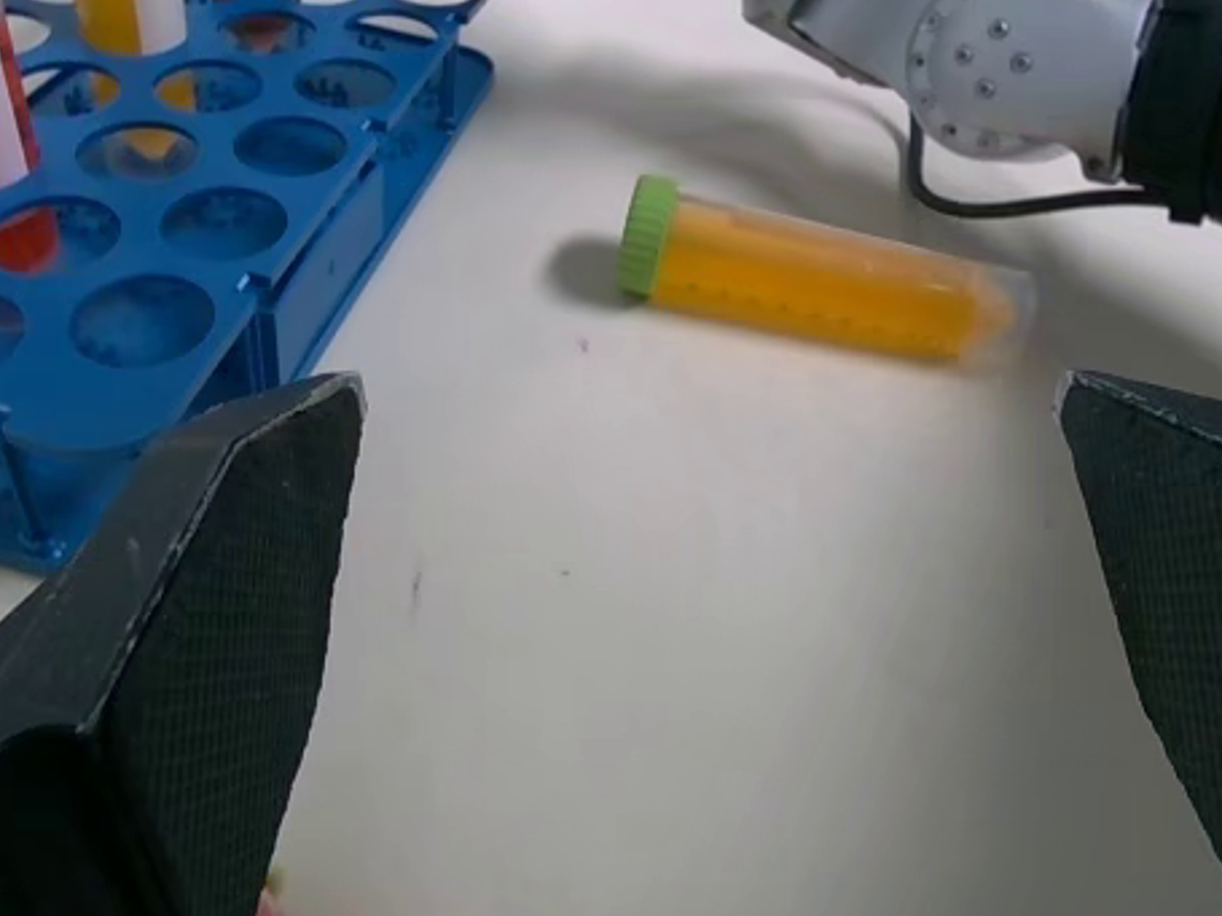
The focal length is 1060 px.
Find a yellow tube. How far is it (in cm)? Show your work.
Location: (702, 259)
Endpoints: (626, 232), (1021, 337)
Span in the image = sqrt((1021 - 626)^2 + (337 - 232)^2) = 409 px
True span ≈ 11.9 cm
Distance from the camera = focal length * true span / span in the image = 1060 * 11.9 / 409 = 30.8 cm
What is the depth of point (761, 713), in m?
0.209
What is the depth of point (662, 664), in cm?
21.5
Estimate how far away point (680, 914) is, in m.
0.178
